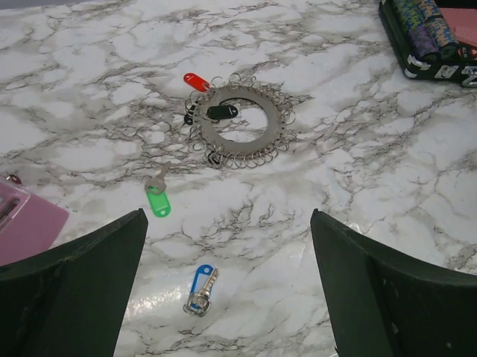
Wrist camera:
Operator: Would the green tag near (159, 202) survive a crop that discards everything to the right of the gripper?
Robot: yes
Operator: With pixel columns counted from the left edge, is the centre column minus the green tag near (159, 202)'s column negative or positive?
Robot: positive
